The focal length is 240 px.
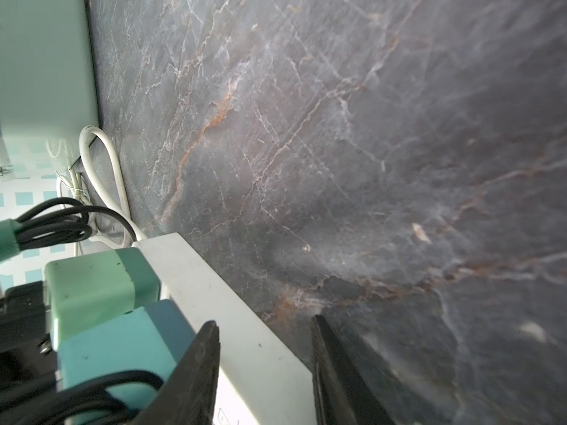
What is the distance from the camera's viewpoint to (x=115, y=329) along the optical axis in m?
0.11

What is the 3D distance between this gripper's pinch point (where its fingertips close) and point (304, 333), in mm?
21

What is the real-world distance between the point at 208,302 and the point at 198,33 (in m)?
0.15

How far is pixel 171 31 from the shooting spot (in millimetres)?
154

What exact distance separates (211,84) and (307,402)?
152 mm

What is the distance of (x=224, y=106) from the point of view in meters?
0.13

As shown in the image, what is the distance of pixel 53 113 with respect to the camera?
0.24 meters

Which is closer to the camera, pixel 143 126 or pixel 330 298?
pixel 330 298

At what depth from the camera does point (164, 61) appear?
16.5 cm

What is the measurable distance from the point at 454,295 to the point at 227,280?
0.357 ft

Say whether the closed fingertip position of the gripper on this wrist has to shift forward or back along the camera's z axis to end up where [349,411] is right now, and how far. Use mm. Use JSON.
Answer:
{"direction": "back", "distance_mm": 37}

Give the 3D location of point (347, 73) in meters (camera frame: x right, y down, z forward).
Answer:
(0.022, -0.045, 0.084)

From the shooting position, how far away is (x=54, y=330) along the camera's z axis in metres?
0.11

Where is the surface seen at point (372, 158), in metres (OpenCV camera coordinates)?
(0.029, -0.017, 0.082)

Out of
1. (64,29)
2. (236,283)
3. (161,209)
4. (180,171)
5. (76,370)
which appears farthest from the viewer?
(64,29)

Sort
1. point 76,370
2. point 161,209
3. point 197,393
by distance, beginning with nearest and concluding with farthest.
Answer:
point 197,393 → point 76,370 → point 161,209

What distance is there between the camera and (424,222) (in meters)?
0.07

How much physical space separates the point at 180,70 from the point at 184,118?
0.098 feet

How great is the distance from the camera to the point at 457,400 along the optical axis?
75 mm

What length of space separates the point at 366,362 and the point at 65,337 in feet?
0.46

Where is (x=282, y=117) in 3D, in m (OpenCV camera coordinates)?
(-0.001, -0.039, 0.103)

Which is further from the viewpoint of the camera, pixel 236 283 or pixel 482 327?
pixel 236 283

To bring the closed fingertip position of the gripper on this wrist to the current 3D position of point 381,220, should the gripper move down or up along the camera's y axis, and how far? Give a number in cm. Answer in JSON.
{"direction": "up", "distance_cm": 4.6}

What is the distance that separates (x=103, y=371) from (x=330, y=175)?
11.5 cm

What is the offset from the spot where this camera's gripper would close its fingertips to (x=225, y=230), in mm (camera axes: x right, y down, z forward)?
(-26, -39, 41)

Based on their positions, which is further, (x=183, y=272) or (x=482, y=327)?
(x=183, y=272)

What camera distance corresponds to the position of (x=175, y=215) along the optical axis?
0.18 meters
